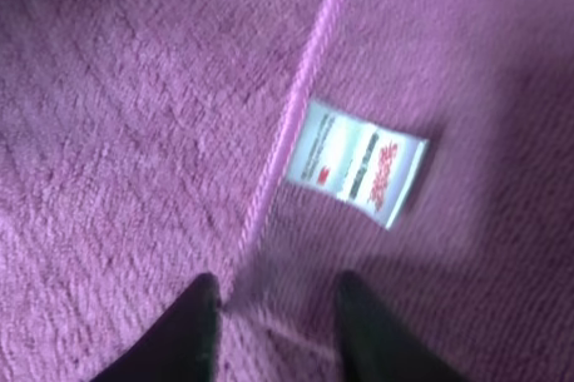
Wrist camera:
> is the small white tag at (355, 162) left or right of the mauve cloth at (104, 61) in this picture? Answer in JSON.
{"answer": "right"}
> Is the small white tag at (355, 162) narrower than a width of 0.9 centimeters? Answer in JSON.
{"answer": false}
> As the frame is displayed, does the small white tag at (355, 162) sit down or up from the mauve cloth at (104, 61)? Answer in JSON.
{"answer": "down"}
